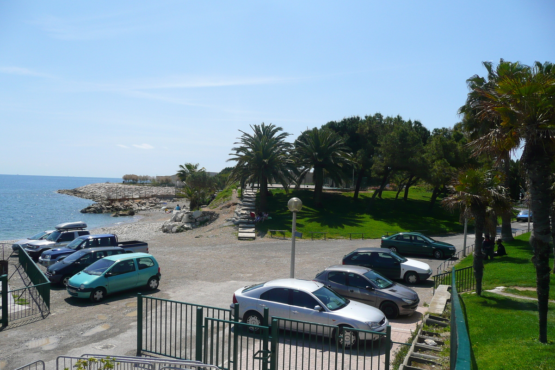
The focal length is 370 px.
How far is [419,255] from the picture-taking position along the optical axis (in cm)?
2222

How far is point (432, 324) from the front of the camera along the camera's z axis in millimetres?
9320

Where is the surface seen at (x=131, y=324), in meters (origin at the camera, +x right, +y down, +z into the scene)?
(-4.30, 4.11, 10.80)

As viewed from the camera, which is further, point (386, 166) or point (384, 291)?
point (386, 166)

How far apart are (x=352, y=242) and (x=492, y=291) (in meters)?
14.5

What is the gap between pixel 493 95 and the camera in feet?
31.2

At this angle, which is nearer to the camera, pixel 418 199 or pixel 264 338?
pixel 264 338

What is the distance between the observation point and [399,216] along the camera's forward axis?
39.2m

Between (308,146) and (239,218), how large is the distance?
435 inches

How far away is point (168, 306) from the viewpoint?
12422 mm

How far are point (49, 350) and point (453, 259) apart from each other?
66.5 feet

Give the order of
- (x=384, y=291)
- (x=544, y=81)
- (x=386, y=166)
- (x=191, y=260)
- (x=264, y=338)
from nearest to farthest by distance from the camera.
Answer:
(x=264, y=338)
(x=544, y=81)
(x=384, y=291)
(x=191, y=260)
(x=386, y=166)

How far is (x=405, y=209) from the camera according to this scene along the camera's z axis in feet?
141

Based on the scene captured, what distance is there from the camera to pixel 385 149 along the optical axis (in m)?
38.4

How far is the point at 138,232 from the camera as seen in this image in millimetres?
39500

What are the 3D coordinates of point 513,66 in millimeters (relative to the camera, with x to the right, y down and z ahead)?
(12157, -6120, 18906)

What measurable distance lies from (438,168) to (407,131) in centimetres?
537

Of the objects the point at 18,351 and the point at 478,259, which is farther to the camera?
the point at 478,259

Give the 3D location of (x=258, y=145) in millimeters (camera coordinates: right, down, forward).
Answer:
(-1797, -3749, 35156)

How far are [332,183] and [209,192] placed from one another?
19.7 meters

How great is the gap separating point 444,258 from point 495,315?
39.3 feet

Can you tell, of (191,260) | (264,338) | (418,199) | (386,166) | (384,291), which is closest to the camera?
(264,338)

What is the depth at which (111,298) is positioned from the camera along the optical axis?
1367 centimetres
